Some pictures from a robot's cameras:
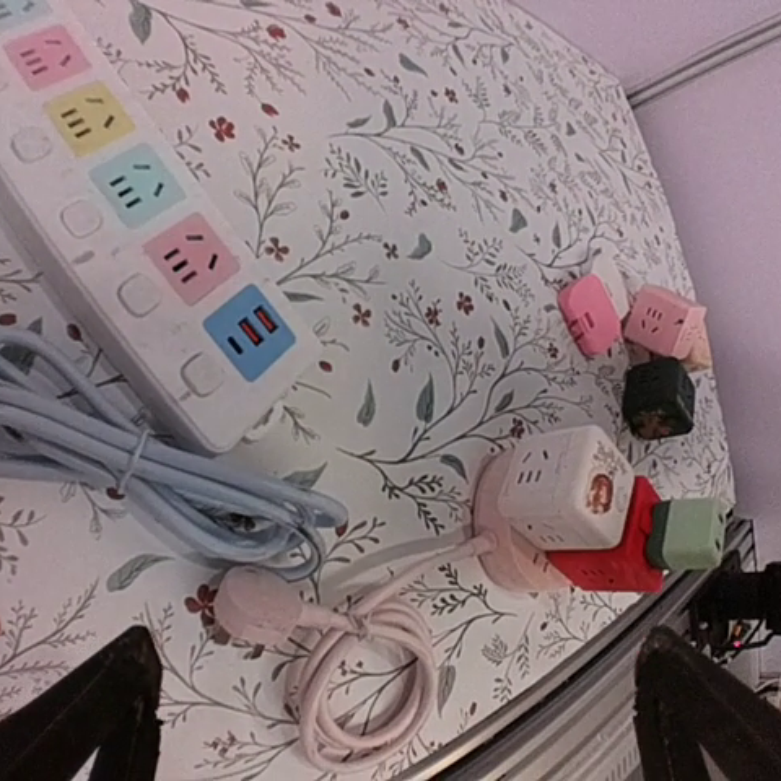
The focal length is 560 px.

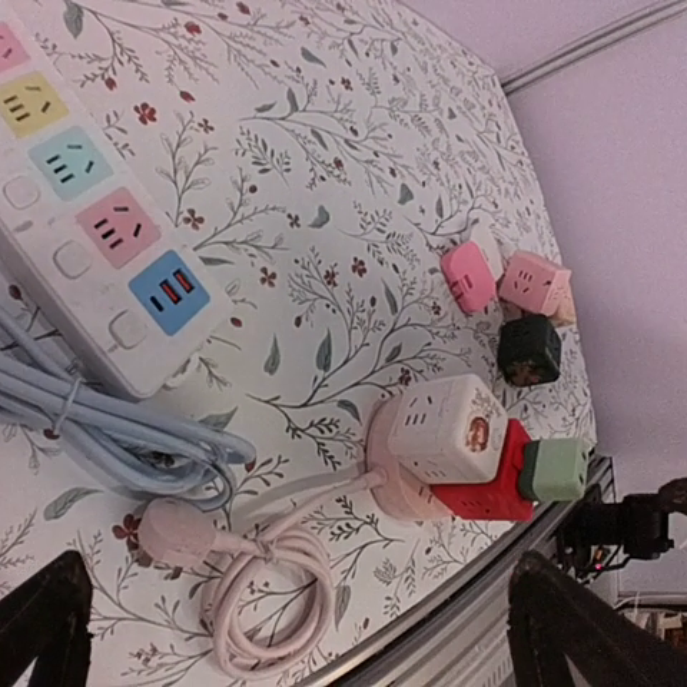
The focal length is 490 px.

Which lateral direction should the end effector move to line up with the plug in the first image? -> left
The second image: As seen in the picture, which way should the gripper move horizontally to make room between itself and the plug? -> right
